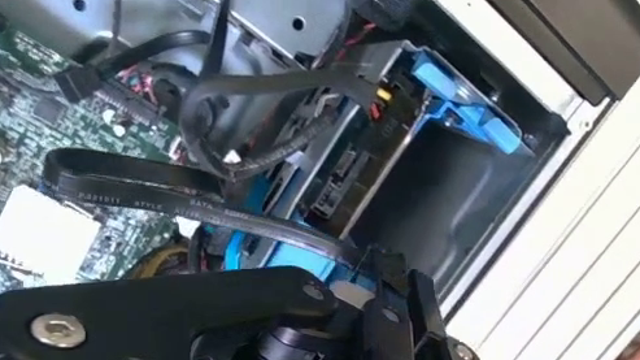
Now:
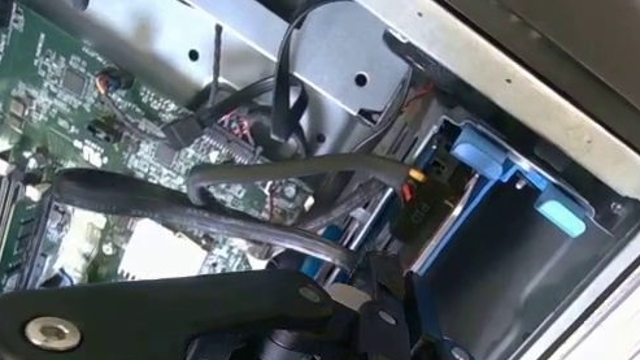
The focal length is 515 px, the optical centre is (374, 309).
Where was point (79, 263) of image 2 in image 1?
out of view
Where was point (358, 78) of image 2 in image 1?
[296, 22]
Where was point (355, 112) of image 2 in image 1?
[291, 56]
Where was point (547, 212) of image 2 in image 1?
[488, 130]
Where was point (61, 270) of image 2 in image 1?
out of view
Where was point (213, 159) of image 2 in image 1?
[108, 119]
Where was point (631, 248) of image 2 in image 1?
[554, 158]
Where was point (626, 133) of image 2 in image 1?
[552, 57]
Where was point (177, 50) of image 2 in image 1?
out of view
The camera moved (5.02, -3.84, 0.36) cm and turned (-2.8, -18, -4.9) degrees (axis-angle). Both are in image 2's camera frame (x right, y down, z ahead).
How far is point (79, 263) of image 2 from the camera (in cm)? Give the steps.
Same point in image 1: out of view, so can't triangulate
Estimated depth: about 33.5 cm
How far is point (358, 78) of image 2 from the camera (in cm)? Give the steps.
Same point in image 1: (296, 22)
Lens distortion: small
Without the rotation = (296, 22) rotated by (2.8, 18, 4.9) degrees = (486, -14)
Parallax in x = 486 - 358 = 128 px
Pixels from centre = 486 - 374 = 112 px
Depth = (focal length * move right - pixels from centre * move ahead) / parallax = (515 * 5.02 - 112 * 0.36) / 128 = (2585.3 - 40.32) / 128 = 2544.98 / 128 = 19.9 cm
